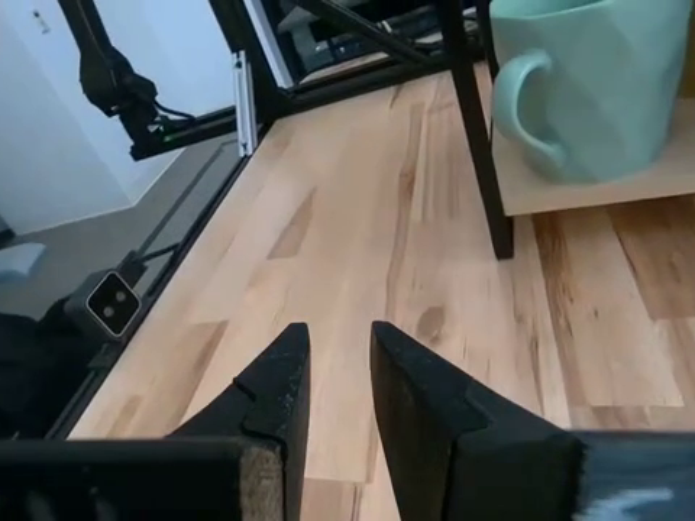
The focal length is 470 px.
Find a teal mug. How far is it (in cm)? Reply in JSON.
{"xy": [590, 52], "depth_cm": 21.2}
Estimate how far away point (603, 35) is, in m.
0.205
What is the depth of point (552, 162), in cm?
25.9
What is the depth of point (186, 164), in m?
3.269
